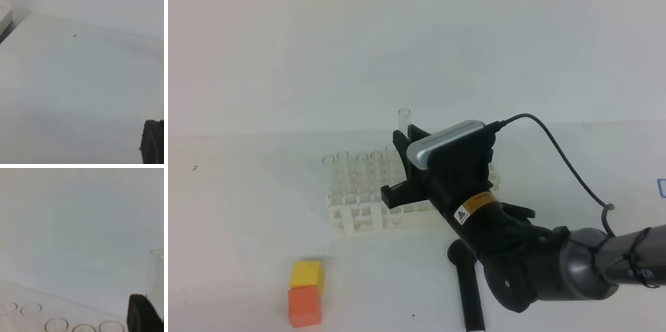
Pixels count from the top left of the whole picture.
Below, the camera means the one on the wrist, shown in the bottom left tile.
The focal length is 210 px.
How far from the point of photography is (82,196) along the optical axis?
361 mm

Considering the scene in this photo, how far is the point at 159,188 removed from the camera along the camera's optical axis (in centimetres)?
29.3

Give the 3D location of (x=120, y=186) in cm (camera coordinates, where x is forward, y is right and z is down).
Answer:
(32.0, 5.7, -9.5)

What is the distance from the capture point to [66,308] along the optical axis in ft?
1.382

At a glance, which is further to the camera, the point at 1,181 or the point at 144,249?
the point at 1,181

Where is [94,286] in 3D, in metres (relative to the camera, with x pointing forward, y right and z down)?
(0.397, 0.023, 0.069)

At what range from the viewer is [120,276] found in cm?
36.1

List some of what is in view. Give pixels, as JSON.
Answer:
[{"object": "held tube", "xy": [163, 274]}]

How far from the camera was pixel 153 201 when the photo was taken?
30.1 centimetres

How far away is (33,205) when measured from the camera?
436 mm

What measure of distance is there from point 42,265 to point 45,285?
4.8cm

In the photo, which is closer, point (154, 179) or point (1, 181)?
point (154, 179)

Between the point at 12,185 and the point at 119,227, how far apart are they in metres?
0.258

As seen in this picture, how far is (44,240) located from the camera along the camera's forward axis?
444mm

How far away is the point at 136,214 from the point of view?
319mm

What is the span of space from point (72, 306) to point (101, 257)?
0.131 m

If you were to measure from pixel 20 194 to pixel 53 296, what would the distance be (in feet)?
0.772

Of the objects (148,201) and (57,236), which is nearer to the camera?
(148,201)
